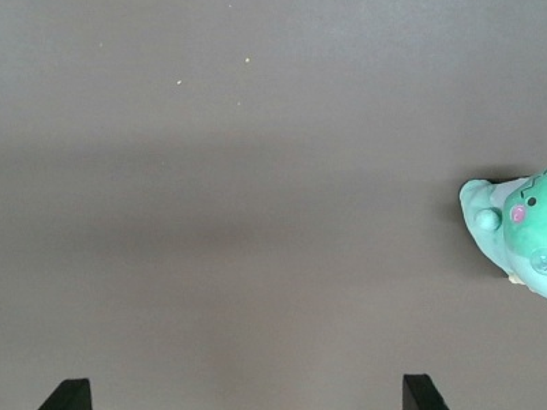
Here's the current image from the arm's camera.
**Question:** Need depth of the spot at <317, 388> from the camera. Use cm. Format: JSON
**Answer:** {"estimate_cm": 70.0}

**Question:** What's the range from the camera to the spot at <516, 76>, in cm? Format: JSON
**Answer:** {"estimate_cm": 58.0}

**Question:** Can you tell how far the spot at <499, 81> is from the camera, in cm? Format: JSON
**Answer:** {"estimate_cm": 58.2}

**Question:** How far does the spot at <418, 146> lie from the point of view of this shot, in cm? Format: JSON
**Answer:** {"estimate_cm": 60.8}

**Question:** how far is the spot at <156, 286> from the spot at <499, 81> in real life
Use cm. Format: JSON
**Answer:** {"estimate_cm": 48.0}

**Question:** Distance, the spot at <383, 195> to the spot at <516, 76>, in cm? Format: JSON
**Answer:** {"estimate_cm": 19.8}

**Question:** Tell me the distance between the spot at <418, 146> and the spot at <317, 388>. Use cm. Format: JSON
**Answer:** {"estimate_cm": 34.3}

